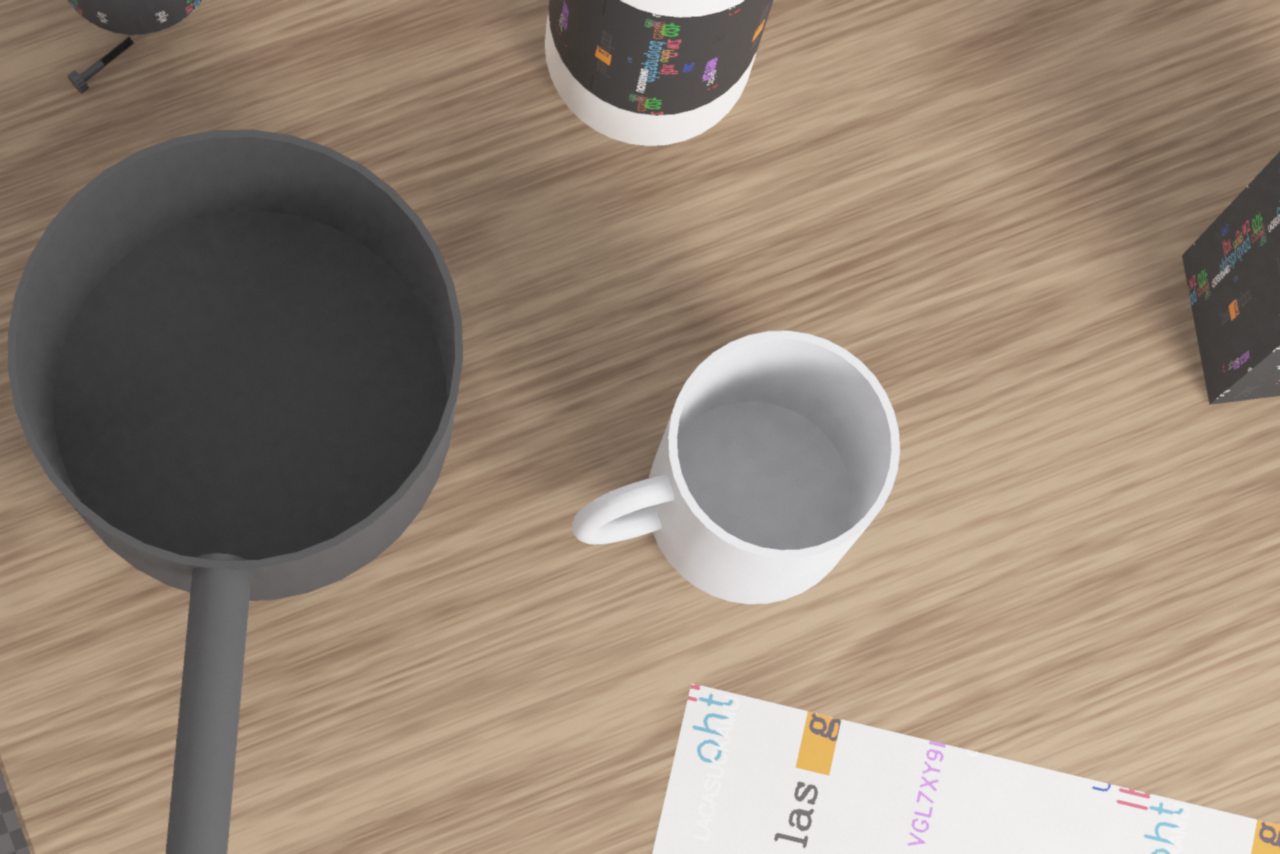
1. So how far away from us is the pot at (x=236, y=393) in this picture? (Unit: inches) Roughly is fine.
about 46 in
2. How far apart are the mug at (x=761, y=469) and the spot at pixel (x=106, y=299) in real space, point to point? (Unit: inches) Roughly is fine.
about 11 in
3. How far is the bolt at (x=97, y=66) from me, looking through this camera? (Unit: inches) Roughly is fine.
about 47 in
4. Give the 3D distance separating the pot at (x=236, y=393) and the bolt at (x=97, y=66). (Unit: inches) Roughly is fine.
about 6 in
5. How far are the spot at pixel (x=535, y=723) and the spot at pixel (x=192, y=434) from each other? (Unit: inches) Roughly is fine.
about 7 in
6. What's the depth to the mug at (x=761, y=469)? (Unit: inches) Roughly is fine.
about 47 in
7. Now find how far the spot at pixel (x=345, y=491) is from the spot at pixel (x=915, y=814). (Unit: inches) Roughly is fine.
about 10 in
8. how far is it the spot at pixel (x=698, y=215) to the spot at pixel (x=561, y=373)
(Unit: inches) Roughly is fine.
about 4 in
